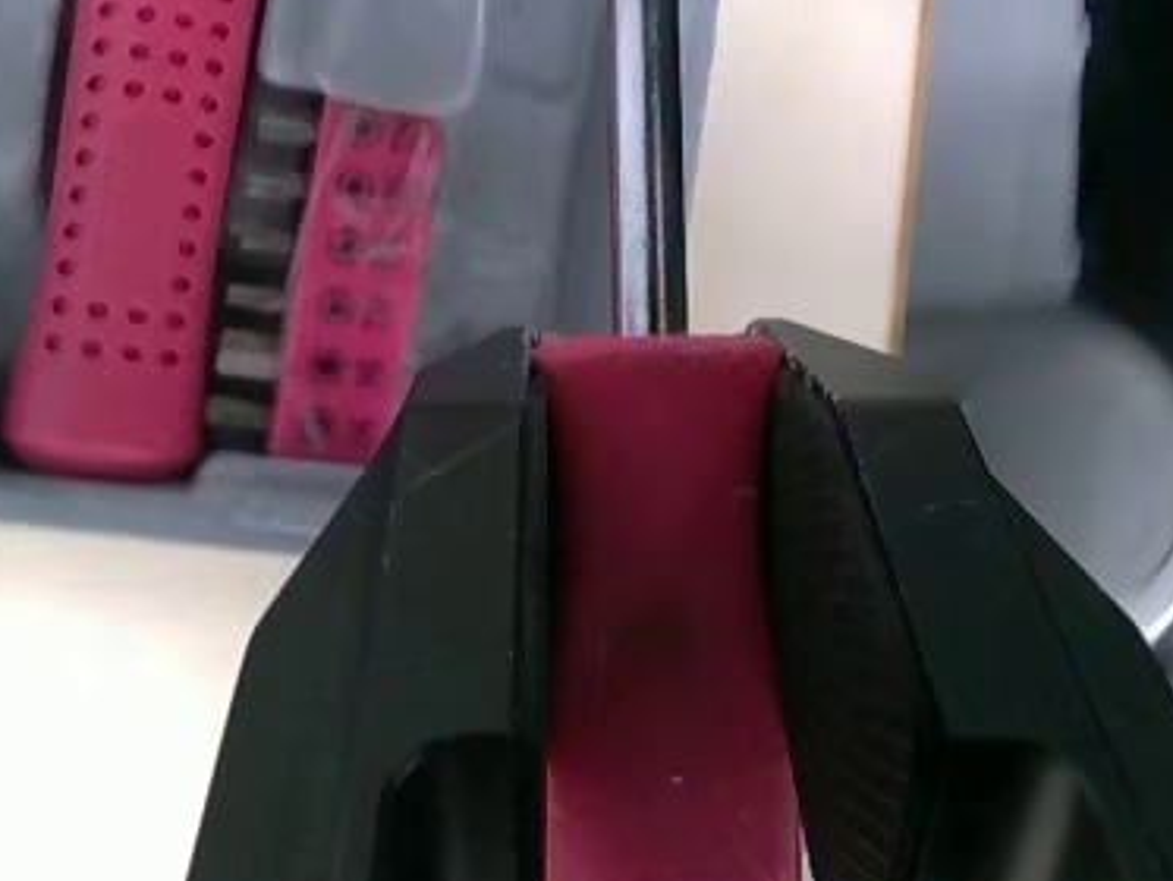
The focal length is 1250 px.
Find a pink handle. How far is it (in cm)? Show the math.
Pixel: (114, 350)
Opposite edges: (69, 64), (244, 88)
Size in pixels = sqrt((244 - 69)^2 + (88 - 64)^2) = 177 px
Actual size: about 2.1 cm
Depth = focal length * actual size / size in pixels = 1250 * 2.1 / 177 = 14.8 cm
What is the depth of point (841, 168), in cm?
20.1
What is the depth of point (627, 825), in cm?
8.5
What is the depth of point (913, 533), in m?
0.066
